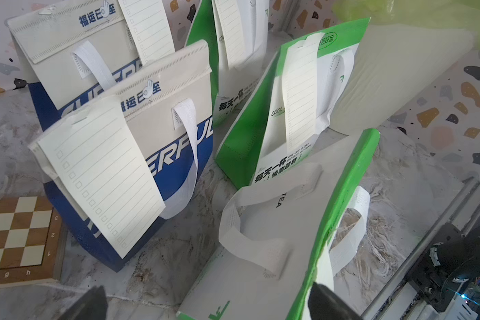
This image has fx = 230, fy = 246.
Query: Was the camera aimed too far left to have the cream-white ruled paper receipt seen at (91, 149) centred?
Result: No.
Query: Would a small pan to the right move the cream-white ruled paper receipt seen at (91, 149) closer to the edge of the picture?
Result: Yes.
